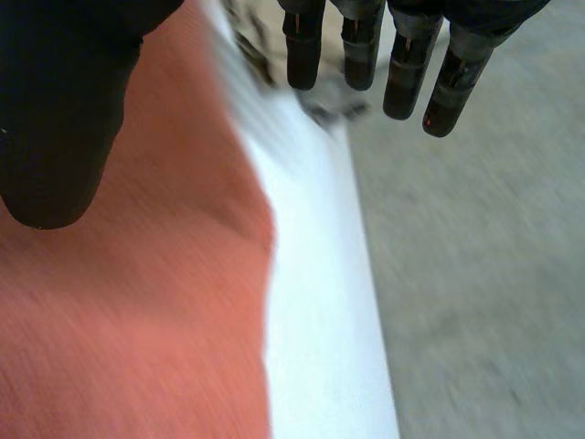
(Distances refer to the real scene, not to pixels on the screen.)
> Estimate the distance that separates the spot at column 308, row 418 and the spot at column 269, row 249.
approx. 14.0 cm
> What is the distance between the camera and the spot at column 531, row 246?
approx. 55.4 cm
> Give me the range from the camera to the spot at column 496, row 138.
approx. 64.8 cm
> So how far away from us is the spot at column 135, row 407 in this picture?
approx. 15.7 cm
